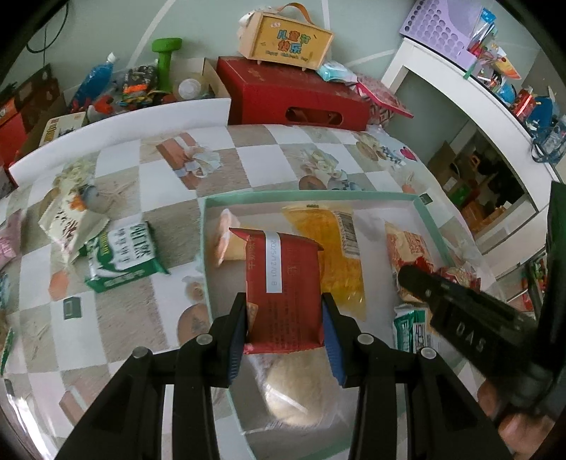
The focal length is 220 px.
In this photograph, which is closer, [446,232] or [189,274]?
[189,274]

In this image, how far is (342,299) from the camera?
158 millimetres

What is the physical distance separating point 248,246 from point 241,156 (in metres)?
0.178

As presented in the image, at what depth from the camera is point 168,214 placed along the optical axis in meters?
0.194

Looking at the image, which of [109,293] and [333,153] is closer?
[109,293]

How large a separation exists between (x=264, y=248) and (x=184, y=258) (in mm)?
100

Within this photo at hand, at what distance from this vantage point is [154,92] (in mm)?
318

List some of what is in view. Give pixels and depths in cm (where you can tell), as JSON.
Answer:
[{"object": "tan carry box", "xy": [286, 39]}, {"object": "red carton", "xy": [293, 96], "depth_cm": 35.4}, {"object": "white date strip", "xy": [273, 263], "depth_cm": 11.5}, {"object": "green-and-white snack pack", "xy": [123, 258], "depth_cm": 13.9}, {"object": "cream patterned packet", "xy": [71, 226]}]

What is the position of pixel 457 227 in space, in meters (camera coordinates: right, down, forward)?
(0.291, -0.028, 0.275)

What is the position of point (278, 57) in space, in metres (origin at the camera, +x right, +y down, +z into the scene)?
(-0.009, -0.450, 0.382)

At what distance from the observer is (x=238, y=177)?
0.778 ft

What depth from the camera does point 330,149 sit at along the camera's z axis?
1.031 feet

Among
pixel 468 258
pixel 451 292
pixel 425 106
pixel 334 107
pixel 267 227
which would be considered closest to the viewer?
pixel 451 292

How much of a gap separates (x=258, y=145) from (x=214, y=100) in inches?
4.09

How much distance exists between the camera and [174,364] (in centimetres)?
6.7

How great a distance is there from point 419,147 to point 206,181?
57.73 inches

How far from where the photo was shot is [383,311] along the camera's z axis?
20.1cm

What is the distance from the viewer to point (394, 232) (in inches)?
8.49
